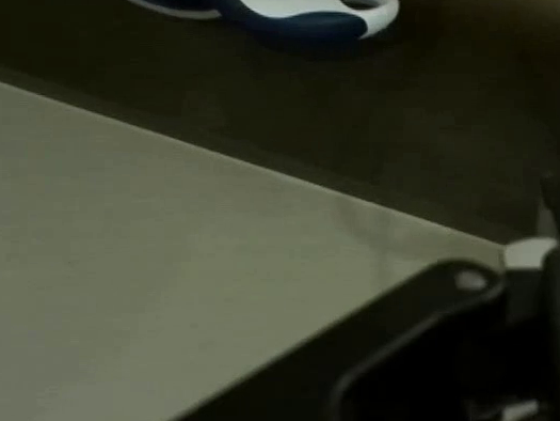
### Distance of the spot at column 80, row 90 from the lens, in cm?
about 46.4 centimeters

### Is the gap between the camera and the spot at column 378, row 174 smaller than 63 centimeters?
yes

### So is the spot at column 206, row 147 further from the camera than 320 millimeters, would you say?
yes

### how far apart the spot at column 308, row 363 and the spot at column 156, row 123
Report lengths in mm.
about 366 millimeters

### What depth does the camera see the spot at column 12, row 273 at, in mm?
about 448 millimeters

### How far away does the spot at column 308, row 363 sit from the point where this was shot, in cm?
about 10.4 centimeters

